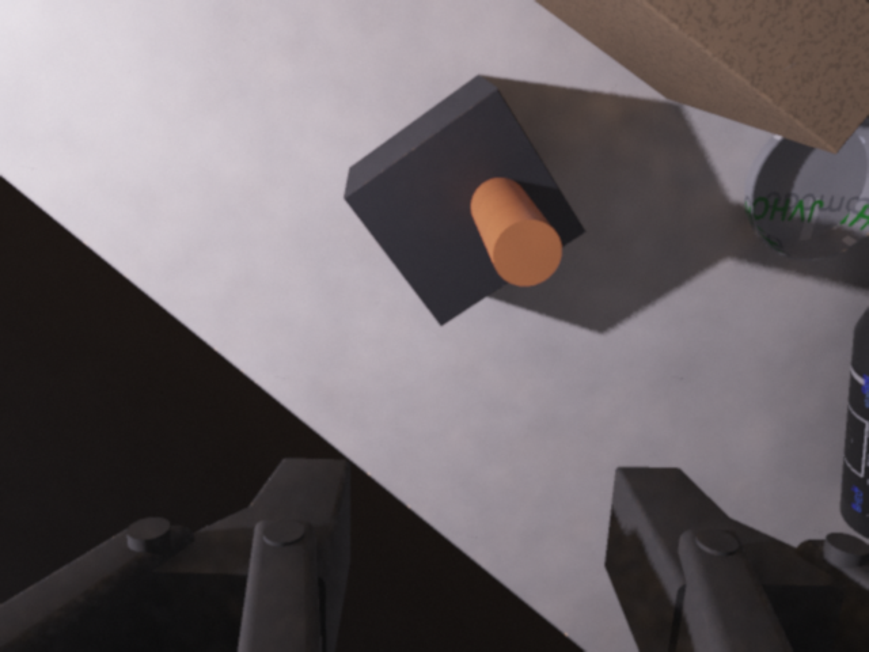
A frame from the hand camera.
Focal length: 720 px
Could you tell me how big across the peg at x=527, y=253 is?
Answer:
Roughly 24 mm.
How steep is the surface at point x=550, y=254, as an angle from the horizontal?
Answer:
Roughly 0 deg.
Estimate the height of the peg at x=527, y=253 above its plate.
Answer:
Roughly 63 mm.
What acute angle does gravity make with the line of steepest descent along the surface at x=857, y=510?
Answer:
Roughly 13 deg.
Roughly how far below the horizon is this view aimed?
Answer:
Roughly 66 deg.
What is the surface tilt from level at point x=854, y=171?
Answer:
Roughly 0 deg.
